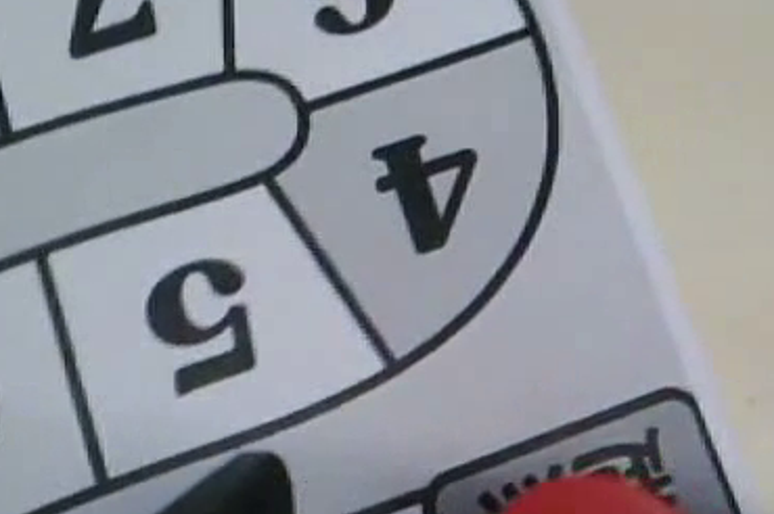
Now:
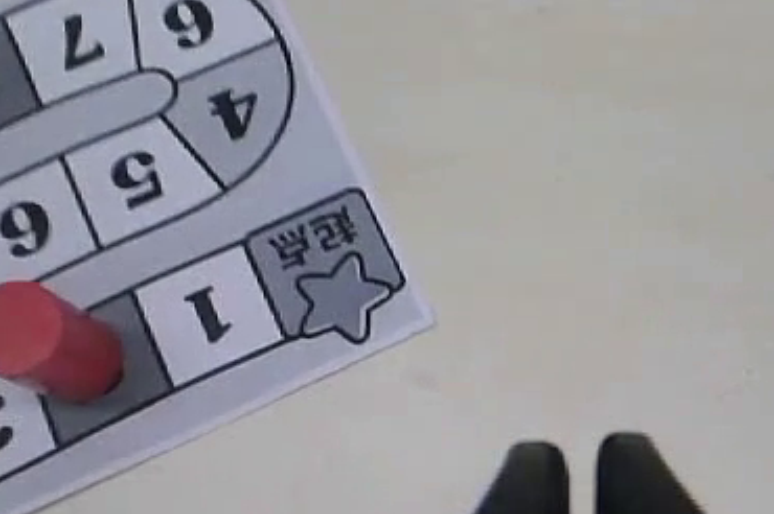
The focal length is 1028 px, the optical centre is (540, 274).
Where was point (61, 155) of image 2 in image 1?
[43, 253]
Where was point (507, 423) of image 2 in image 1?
out of view
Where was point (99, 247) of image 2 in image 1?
[100, 481]
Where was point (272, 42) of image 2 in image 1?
[519, 39]
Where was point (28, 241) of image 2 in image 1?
out of view
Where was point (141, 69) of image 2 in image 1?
[233, 72]
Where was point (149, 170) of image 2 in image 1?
[231, 305]
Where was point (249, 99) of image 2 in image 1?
[461, 161]
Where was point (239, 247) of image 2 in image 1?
[414, 508]
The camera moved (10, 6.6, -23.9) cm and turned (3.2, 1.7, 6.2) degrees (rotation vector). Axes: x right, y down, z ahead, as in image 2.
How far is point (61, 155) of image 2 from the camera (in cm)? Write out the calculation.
Match in image 1: (43, 253)
Lens distortion: small
Without the rotation = (43, 253) rotated by (-3.2, -1.7, -6.2) degrees = (8, 367)
Parallax in y = 367 - 155 = 212 px
Pixels from centre = 367 - 274 = 93 px
Depth = (focal length * move down - pixels from centre * move ahead) / parallax = (1028 * 6.6 - 93 * (-23.9)) / 212 = (6784.8 - (-2222.7)) / 212 = 9007.5 / 212 = 42.5 cm
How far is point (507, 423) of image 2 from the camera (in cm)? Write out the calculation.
Match in image 1: out of view, so can't triangulate
Estimated depth: about 40.3 cm
